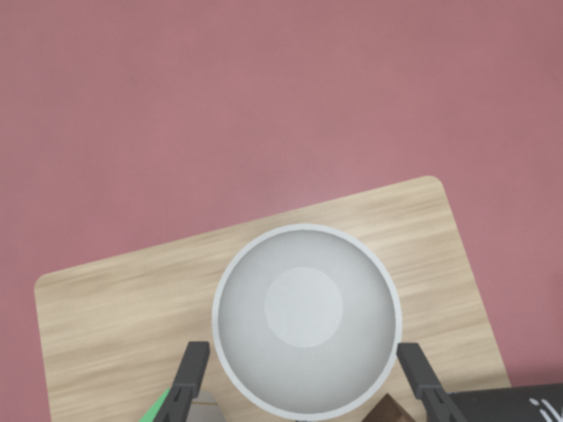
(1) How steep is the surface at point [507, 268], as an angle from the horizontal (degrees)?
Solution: 0 deg
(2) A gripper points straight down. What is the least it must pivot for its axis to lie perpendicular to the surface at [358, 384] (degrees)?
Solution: 77 deg
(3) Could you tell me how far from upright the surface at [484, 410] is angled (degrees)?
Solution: 24 deg
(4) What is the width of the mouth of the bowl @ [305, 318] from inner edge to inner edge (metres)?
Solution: 0.095 metres
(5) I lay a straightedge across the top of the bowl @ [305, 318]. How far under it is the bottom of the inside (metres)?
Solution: 0.037 metres
